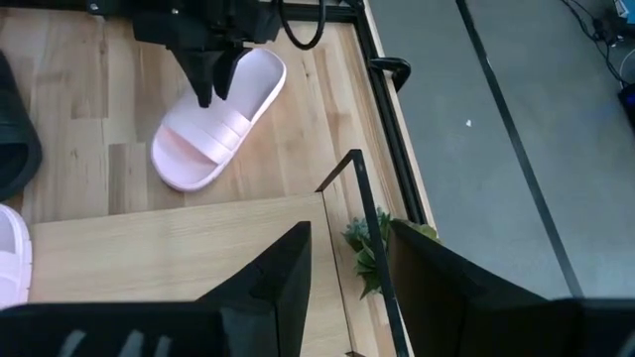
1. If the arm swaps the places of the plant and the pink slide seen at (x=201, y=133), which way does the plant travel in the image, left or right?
Left.
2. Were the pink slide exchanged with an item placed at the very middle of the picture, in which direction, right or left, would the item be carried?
Left.
